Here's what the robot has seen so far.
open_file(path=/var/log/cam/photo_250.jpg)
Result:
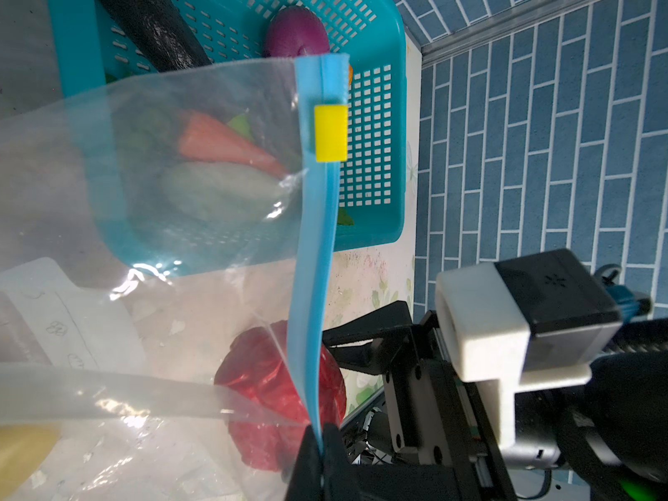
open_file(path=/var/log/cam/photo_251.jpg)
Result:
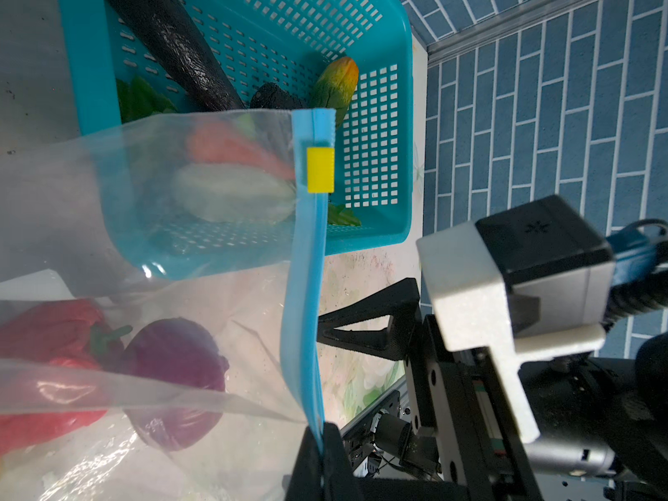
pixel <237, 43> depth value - 30 cm
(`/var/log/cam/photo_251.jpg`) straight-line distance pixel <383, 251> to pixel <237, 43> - 39 cm
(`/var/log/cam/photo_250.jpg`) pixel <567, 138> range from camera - 62 cm
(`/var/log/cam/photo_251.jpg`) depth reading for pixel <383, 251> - 57 cm
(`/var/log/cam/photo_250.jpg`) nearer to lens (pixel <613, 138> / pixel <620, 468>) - pixel <620, 468>
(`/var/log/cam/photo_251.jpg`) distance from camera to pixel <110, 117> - 13 cm
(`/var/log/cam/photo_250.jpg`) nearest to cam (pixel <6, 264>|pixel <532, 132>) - pixel <6, 264>
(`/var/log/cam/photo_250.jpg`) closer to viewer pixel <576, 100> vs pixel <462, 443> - pixel <462, 443>
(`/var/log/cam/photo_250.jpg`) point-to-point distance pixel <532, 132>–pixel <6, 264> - 83 cm
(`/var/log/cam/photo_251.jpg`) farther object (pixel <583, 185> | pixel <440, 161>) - pixel <440, 161>
